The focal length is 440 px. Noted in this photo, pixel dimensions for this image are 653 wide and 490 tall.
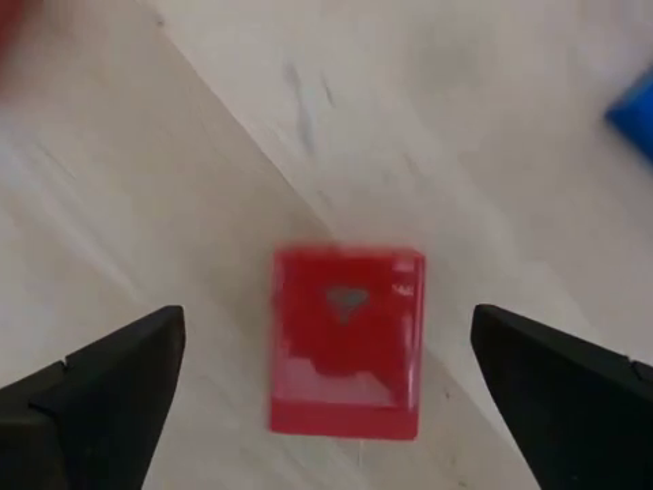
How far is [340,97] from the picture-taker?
0.15m

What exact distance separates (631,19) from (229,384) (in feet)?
0.58

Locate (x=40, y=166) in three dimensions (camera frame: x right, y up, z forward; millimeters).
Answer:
(-102, 28, 146)

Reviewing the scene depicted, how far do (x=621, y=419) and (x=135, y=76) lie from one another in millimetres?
156

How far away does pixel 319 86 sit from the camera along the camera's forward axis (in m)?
0.15

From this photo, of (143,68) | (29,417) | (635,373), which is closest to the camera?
(29,417)

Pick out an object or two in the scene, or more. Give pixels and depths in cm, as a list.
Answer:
- red block [344,339]: 13.1 cm

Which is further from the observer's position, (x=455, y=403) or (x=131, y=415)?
(x=455, y=403)

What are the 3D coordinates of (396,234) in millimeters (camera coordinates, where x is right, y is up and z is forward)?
(23, 3, 152)

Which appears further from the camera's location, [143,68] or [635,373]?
[143,68]

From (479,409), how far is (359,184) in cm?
9.0

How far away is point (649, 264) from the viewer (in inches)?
6.09

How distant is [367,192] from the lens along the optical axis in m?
0.15

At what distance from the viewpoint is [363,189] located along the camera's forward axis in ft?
0.49

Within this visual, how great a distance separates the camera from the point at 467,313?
156 millimetres

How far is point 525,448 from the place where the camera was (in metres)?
0.09

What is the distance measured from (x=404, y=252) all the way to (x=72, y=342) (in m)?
0.12

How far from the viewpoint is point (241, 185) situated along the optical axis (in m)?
0.15
